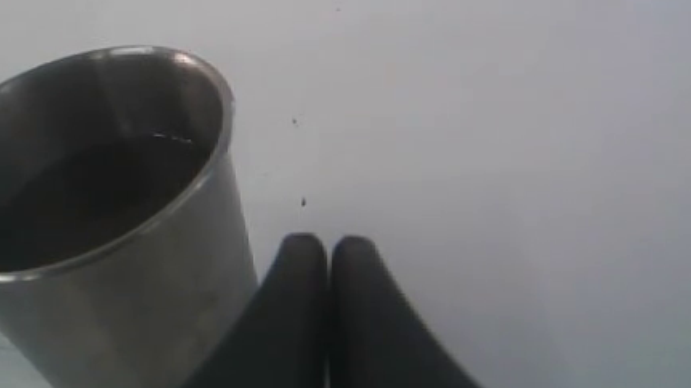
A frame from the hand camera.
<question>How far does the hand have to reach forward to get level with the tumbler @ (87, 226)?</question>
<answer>12.1 centimetres</answer>
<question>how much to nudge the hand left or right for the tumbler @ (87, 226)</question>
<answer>7.3 centimetres to the left</answer>
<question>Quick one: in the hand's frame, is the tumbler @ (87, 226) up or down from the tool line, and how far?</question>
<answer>5.0 centimetres down</answer>
